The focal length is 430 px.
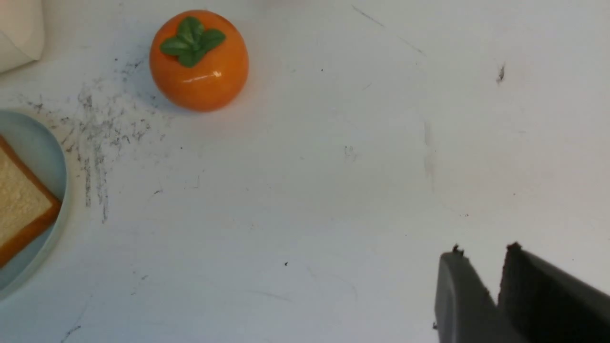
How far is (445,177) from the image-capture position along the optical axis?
1.149 ft

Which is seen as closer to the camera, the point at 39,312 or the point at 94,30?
the point at 39,312

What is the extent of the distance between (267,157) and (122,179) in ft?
0.418

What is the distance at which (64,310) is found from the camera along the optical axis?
0.332m

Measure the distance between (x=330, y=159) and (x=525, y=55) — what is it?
204 mm

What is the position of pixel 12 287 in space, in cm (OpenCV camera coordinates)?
(-23.4, 8.4, 33.6)

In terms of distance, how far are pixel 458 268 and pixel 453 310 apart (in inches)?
0.60

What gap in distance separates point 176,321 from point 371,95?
24.8 cm

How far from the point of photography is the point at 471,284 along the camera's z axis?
0.093 m

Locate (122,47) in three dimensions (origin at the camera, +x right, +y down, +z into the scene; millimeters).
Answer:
(-196, -135, 444)

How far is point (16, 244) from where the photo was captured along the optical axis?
1.100 ft

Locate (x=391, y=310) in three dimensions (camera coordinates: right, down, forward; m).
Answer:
(0.055, 0.094, 0.310)

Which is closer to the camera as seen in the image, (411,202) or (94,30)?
(411,202)

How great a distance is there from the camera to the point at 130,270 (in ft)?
1.117

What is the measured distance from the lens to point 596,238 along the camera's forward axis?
12.53 inches

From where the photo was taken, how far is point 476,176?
0.348m

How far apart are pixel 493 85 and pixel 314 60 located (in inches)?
6.47

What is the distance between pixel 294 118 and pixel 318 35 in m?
0.098

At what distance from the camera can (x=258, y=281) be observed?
32.8cm

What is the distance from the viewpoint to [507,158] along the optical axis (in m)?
0.353

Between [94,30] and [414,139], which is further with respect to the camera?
[94,30]
